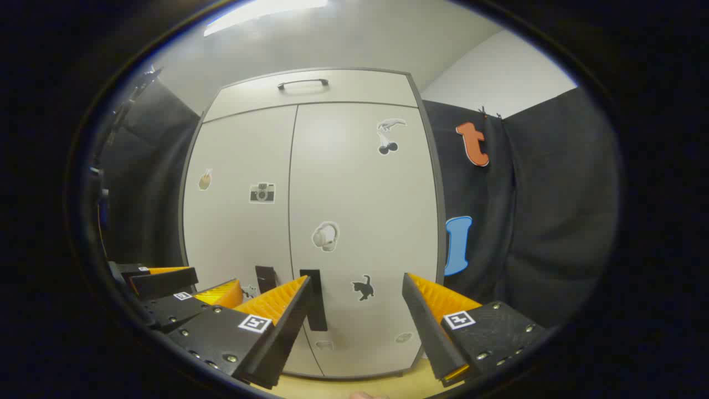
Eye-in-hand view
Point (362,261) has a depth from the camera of 27.0 cm.
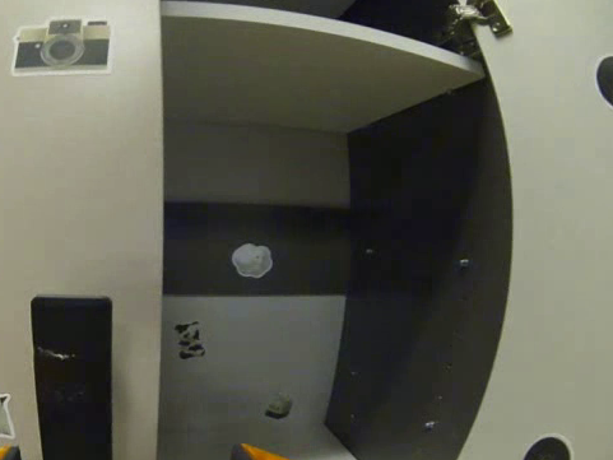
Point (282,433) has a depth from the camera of 48.6 cm.
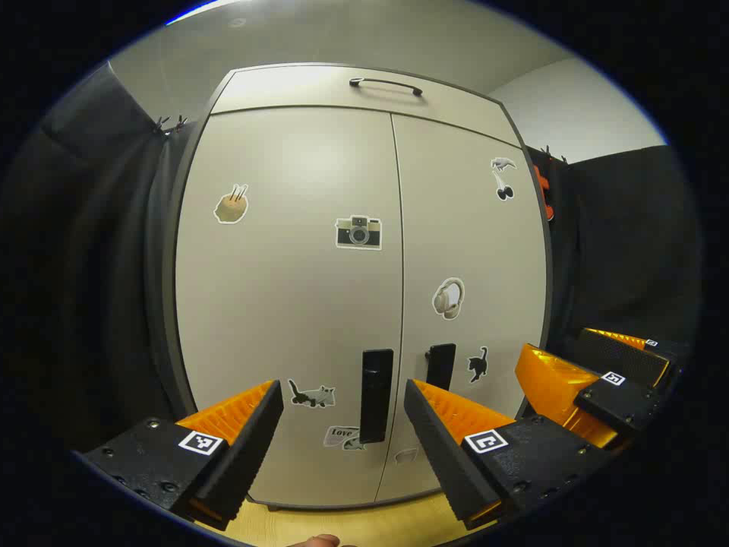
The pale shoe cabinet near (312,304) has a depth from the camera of 23.2 cm.
